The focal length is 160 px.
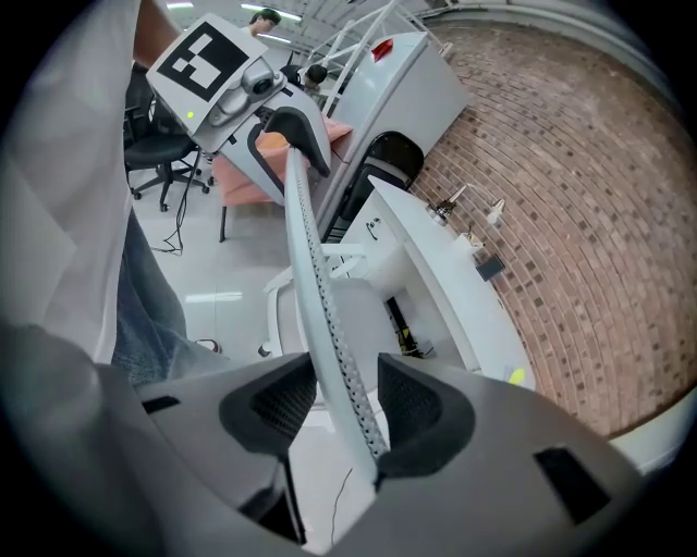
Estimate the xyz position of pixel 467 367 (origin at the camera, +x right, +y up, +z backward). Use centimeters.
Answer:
(35.6, -28.0, -39.2)

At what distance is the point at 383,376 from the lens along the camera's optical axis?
88 millimetres

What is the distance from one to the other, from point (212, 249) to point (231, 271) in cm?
21.3

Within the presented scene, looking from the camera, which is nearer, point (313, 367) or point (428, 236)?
point (313, 367)

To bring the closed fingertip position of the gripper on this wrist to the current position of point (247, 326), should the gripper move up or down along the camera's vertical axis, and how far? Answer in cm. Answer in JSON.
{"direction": "down", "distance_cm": 22.1}

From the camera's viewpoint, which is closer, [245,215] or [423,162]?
[423,162]

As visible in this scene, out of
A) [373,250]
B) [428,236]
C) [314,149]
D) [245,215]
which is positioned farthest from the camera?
[245,215]

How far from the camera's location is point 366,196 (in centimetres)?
100.2

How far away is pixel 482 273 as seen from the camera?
678 millimetres

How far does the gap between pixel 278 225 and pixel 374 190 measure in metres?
0.86

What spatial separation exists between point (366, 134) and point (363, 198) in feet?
1.26

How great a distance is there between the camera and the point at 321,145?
0.15 meters

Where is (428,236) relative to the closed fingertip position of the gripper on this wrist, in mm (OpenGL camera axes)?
(321, 201, -499)

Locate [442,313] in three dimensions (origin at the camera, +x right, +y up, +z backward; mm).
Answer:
(299, -127, -477)

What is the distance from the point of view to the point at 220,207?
1.06m

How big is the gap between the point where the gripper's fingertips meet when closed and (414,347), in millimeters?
1208

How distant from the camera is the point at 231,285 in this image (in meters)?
0.82

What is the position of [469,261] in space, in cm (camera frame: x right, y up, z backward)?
(60.6, 6.2, -71.7)

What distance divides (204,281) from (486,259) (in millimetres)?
1584

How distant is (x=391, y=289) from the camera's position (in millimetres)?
1115

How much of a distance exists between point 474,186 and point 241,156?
1.08 m

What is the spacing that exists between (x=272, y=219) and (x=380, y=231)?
0.99 metres

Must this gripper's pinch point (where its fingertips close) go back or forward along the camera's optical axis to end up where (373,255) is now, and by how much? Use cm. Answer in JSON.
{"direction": "forward", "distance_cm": 65.3}

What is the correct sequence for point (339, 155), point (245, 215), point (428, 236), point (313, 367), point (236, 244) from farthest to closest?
point (245, 215) > point (236, 244) > point (339, 155) > point (428, 236) > point (313, 367)

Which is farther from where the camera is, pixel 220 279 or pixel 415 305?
pixel 415 305

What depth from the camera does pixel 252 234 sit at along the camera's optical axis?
1087mm

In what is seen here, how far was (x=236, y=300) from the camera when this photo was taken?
2.608ft
